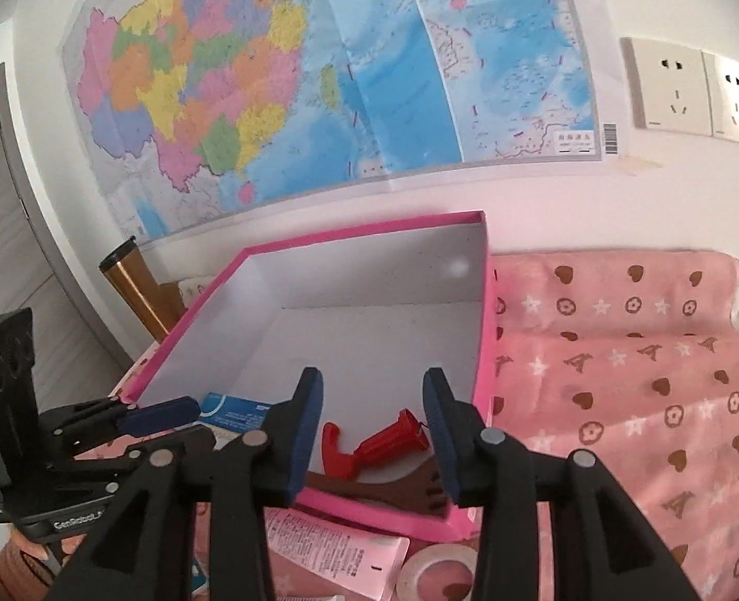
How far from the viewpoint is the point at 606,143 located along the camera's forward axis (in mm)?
192

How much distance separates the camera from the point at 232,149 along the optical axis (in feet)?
1.124

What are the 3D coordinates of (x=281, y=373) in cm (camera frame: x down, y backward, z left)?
(8.2, -34.4, 9.9)

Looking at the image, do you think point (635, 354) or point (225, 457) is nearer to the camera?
point (225, 457)

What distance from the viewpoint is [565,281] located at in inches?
10.31

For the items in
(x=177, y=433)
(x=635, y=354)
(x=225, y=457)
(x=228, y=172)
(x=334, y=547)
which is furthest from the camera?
(x=228, y=172)

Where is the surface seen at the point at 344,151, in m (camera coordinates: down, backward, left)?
(-0.152, -0.299, 0.026)

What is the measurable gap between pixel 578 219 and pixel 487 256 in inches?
5.25

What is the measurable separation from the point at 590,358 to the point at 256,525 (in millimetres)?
286

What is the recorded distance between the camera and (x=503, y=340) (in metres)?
0.277

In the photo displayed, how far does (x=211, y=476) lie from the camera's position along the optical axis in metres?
0.065

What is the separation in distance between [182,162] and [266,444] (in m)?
0.470

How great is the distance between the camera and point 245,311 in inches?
15.01

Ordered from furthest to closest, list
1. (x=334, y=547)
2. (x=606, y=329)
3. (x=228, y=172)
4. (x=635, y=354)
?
(x=228, y=172) → (x=606, y=329) → (x=635, y=354) → (x=334, y=547)

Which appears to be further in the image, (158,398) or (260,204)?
(260,204)

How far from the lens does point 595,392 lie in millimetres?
206

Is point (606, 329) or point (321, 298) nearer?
point (606, 329)

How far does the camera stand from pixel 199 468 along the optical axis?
6.7 centimetres

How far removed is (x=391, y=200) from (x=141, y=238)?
1.949 ft

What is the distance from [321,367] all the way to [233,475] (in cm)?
27.1

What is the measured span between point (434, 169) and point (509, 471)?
27.2 centimetres

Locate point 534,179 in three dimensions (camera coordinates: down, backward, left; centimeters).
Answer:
(-10.9, -24.6, -14.9)

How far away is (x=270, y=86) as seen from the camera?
27.2 centimetres
